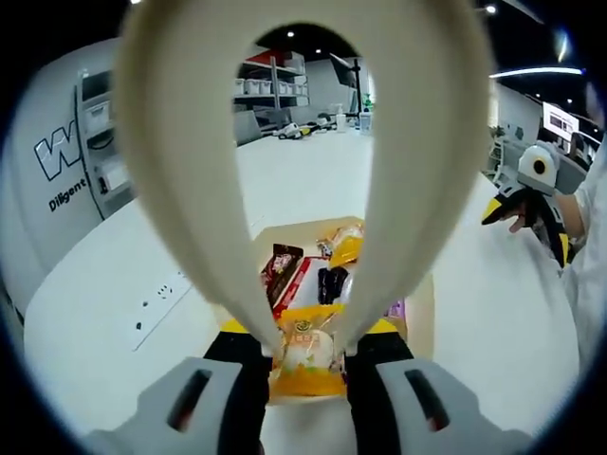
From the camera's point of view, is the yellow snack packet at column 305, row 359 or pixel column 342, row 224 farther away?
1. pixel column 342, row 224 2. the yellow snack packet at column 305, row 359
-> 1
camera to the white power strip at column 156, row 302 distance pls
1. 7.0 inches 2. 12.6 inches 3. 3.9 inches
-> 1
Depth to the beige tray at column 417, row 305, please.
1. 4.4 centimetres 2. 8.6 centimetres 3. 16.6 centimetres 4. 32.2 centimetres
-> 3
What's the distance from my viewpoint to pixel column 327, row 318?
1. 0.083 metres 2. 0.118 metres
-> 2
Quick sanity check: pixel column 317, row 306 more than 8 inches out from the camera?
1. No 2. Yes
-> 1
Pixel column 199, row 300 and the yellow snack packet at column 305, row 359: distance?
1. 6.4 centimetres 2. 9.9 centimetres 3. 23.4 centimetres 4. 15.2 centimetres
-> 4
